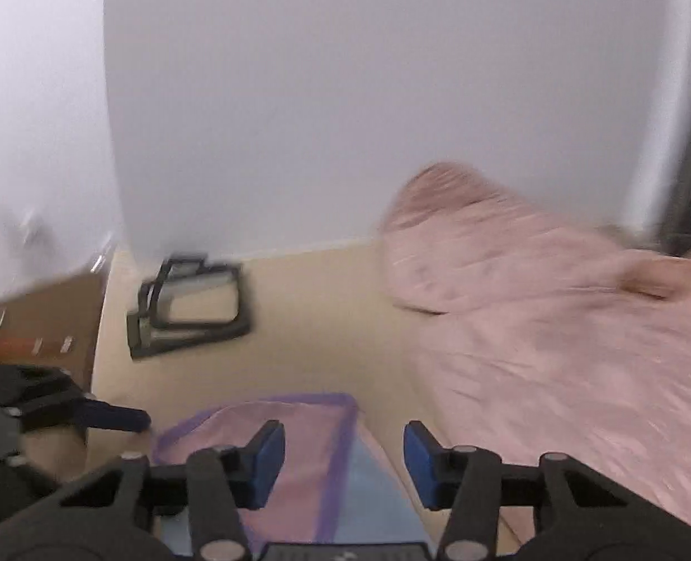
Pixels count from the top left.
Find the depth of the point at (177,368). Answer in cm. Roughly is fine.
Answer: about 34 cm
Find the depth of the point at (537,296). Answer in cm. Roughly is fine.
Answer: about 40 cm
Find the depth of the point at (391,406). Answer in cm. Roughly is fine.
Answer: about 32 cm
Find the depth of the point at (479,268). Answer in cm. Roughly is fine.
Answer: about 49 cm
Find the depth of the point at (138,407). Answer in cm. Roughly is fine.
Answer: about 30 cm
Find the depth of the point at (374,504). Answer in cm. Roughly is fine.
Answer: about 24 cm
